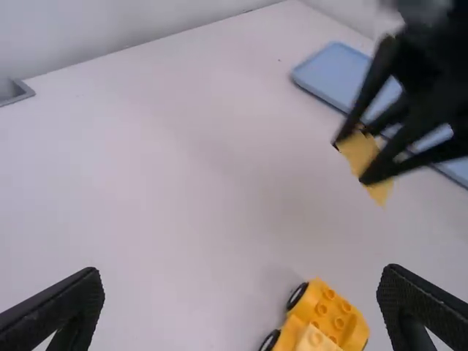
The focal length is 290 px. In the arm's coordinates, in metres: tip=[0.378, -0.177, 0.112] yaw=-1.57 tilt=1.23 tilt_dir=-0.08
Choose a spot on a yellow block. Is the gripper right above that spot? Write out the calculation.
Yellow block: pixel (360, 149)
Going straight down, the gripper lands: below the picture
Error right in the picture ≈ 0.088 m
Error up in the picture ≈ 0.109 m
Picture right, in the arm's axes = (cos(yaw), sin(yaw)) = (cos(-1.57), sin(-1.57)) = (0.001, -1.000)
Picture up, in the arm's axes = (-sin(yaw), cos(yaw)) = (1.000, 0.001)
Move = error right * picture right + error up * picture up = 0.088 * (0.001, -1.000) + 0.109 * (1.000, 0.001) = (0.109, -0.088) m
New position = tip + move = (0.378, -0.177) + (0.109, -0.088) = (0.487, -0.265) m
Distance to move = sqrt(0.109^2 + (-0.088)^2) = 0.140 m
Lined up (within 0.02 m)? 0.140 >= 0.02, so no
